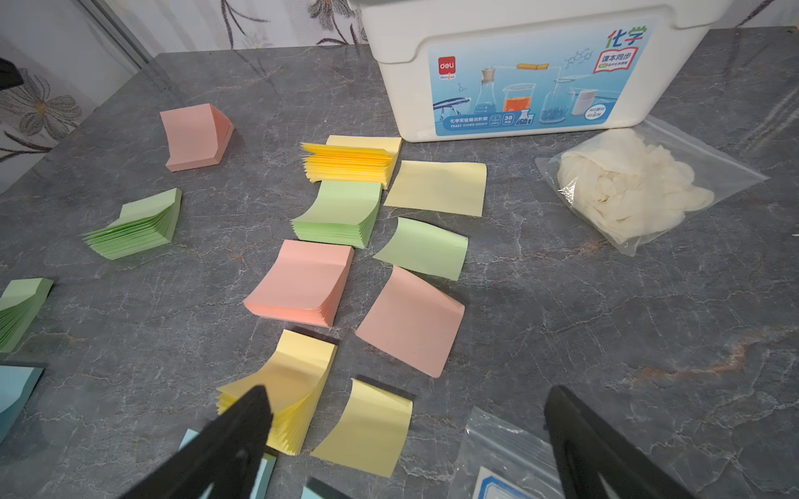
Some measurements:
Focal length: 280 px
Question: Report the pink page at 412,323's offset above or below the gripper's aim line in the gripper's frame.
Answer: down 7.9cm

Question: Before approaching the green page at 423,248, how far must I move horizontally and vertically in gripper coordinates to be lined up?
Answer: right 1.4cm, then down 4.2cm

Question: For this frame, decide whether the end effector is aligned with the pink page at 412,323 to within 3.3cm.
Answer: no

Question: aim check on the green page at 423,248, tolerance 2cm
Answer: no

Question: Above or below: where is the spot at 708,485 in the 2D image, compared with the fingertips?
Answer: below

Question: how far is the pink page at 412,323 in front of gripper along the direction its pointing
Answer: about 12.6cm

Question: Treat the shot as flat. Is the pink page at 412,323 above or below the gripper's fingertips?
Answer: above

